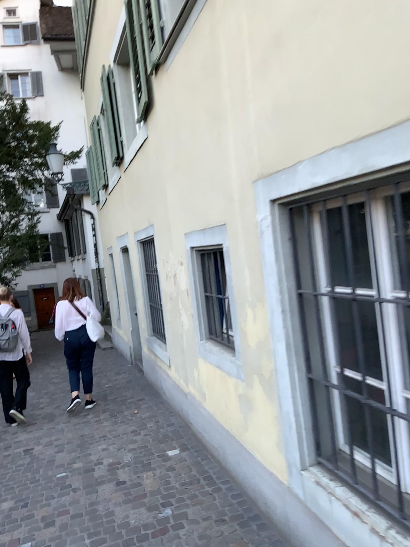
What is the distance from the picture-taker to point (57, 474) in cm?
379

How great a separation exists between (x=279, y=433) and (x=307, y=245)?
3.34 ft

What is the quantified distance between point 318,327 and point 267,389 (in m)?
0.53

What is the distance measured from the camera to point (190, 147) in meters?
3.38

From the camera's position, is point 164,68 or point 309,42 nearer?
point 309,42

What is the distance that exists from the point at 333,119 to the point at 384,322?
800mm

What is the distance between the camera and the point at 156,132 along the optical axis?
14.5 feet

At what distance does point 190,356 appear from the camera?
13.7 ft

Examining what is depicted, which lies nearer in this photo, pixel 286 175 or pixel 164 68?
pixel 286 175

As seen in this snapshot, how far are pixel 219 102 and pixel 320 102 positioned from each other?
3.66ft

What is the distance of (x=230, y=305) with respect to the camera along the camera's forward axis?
2982 millimetres

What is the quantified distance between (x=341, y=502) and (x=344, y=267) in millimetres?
1021

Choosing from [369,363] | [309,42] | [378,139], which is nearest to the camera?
[378,139]

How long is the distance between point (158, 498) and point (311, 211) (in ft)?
7.37

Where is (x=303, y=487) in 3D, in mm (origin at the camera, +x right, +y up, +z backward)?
(492, -1089, -2254)

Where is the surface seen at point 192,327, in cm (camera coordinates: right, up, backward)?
(-11, -53, -402)

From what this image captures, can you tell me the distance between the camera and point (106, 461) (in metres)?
3.90

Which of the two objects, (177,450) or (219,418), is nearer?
(219,418)

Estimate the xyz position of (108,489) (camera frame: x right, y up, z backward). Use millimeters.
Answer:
(-707, -1648, -3379)

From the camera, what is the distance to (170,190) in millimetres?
4055

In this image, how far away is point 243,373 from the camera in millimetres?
2896

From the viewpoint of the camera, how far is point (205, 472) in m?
3.44

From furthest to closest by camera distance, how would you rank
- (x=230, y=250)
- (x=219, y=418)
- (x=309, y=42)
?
(x=219, y=418), (x=230, y=250), (x=309, y=42)
